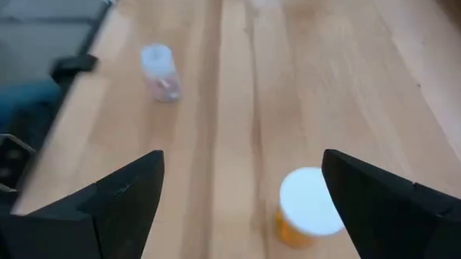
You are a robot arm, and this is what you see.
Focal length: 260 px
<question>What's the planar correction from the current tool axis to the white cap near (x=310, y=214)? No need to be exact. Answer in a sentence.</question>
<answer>2 inches right and 2 inches down should do it.</answer>
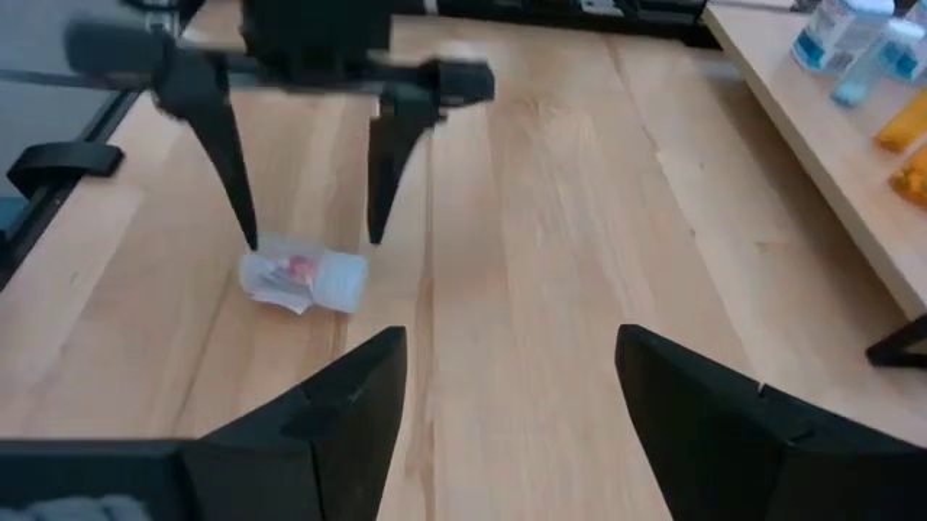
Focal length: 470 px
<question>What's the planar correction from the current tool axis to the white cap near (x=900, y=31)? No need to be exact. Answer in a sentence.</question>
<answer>12 inches right and 4 inches up should do it.</answer>
